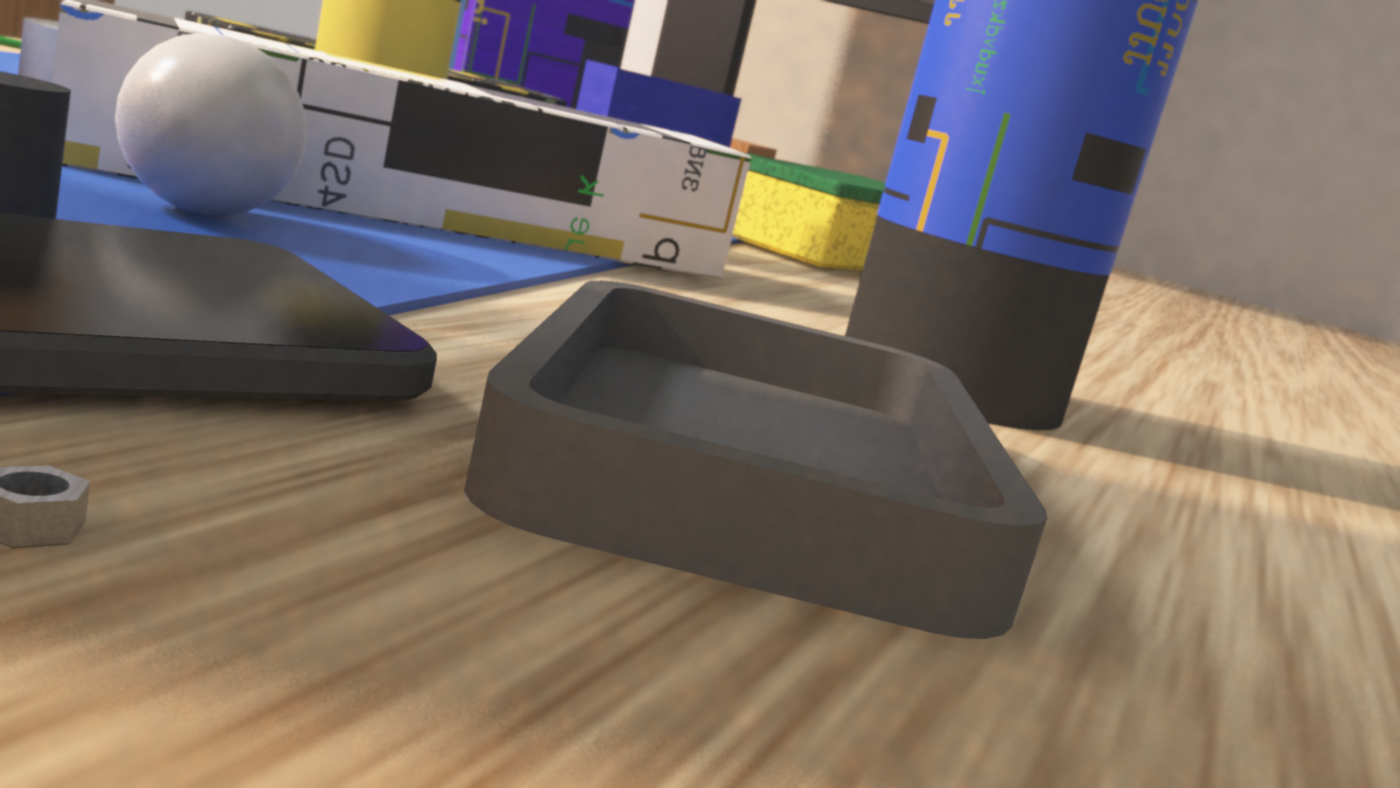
Input: The tray at column 751, row 494 is how far from the camera, in m? Just the number.
Output: 0.159
Input: Nearer to camera: the ball at column 211, row 124, or the box at column 440, row 151?
Output: ball
Input: Distance between the ball at column 211, row 124 and the surface at column 587, row 158 please
I need it in m. Just the number.
Output: 0.123
